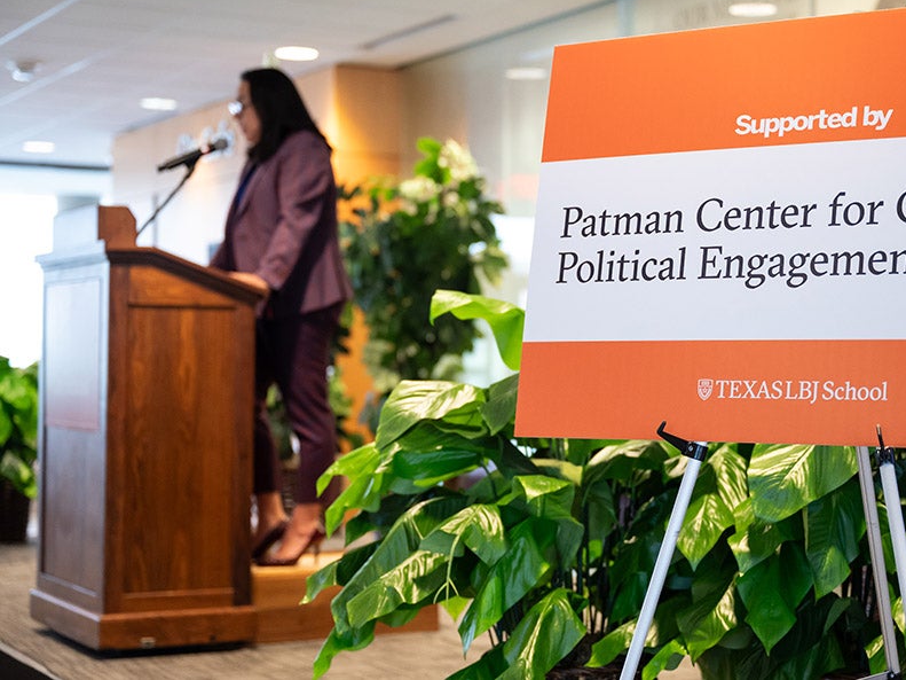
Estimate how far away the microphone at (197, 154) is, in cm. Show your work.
Edge pixels: (158, 172), (230, 142)
Real size across the view ≈ 22.6 cm
Apparent size = sqrt((230 - 158)^2 + (172 - 142)^2) = 78 px
Focal length ≈ 1410 px
Distance = focal length * real size / apparent size = 1410 * 22.6 / 78 = 408.5 cm
